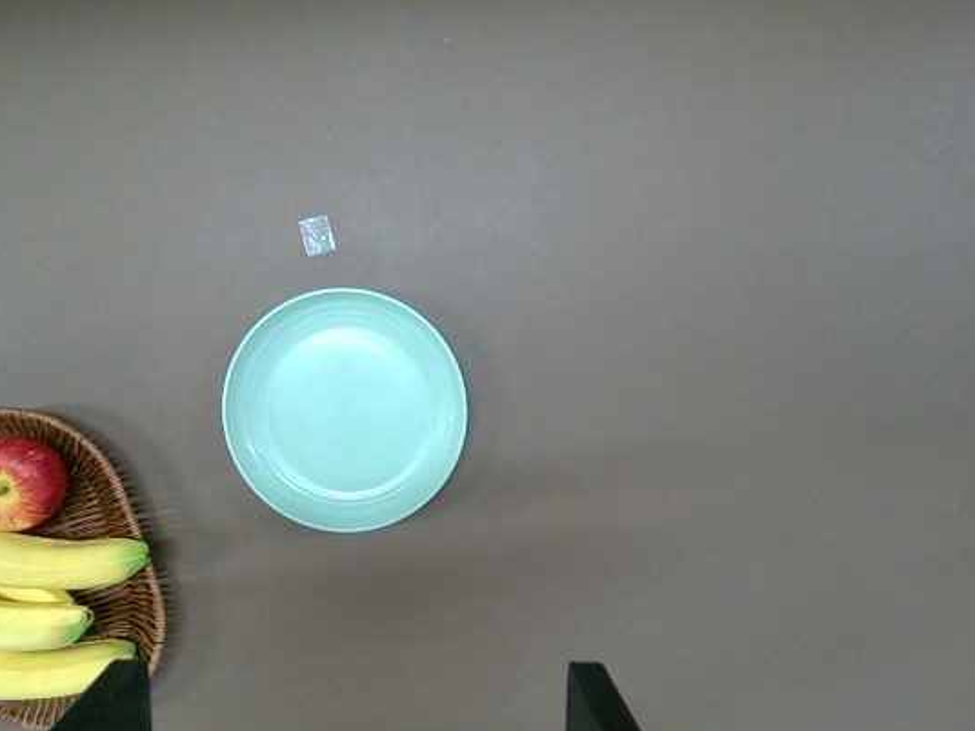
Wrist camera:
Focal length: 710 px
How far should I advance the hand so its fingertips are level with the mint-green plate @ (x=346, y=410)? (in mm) 424 mm.
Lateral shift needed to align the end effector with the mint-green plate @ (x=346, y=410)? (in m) Left: 0.04 m.
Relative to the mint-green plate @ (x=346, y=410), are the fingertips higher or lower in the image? Lower.
